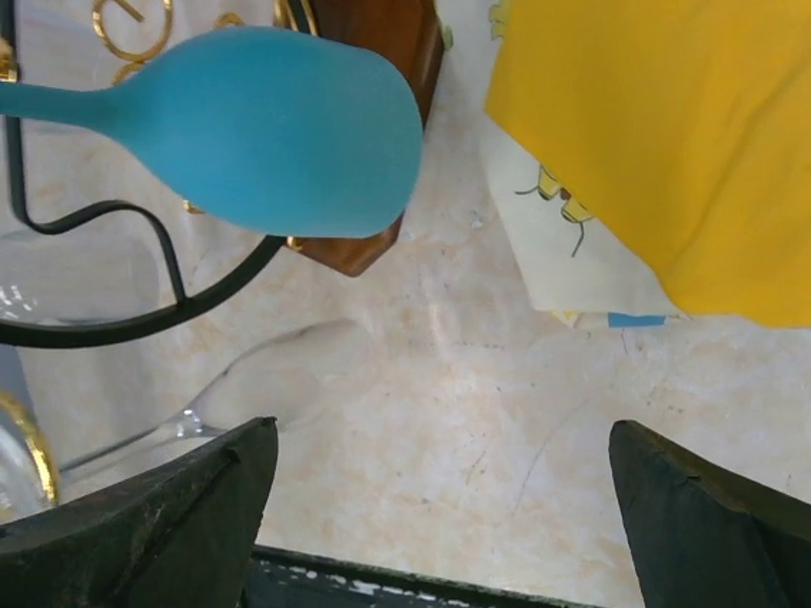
Nudging the gold curled hook seen at (x=36, y=444) sideways with fingers on its left side in the camera's view: away from the gripper or toward the gripper?
toward the gripper
Suppose the photo fades out column by column, beginning on the left. Is the yellow cloth seen at (x=697, y=122) gone before the middle of the picture?
no
